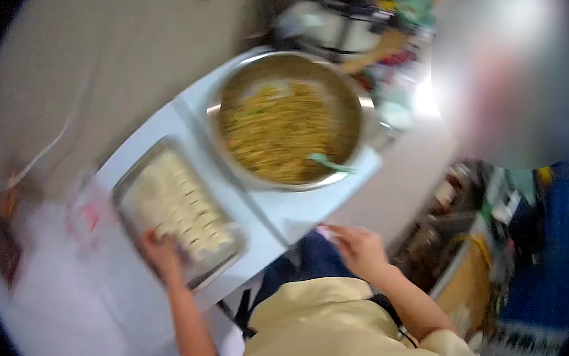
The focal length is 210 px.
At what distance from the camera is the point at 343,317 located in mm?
301

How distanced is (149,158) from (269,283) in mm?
441

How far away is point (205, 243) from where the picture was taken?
1.460 feet

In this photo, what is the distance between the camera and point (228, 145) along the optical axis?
485mm

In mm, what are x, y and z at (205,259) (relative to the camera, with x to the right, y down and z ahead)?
(-183, 187, 440)

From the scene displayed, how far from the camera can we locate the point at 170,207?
0.449 metres

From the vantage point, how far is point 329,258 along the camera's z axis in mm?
466

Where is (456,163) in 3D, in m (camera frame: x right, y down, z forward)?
(1.396, -0.126, 1.296)

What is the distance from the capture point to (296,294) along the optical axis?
14.06 inches

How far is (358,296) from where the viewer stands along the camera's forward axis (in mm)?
355

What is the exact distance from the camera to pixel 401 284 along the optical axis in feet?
0.948

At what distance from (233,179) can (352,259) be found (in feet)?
1.038

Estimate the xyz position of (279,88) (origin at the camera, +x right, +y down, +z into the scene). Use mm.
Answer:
(-14, -246, 546)

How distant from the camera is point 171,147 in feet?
1.534
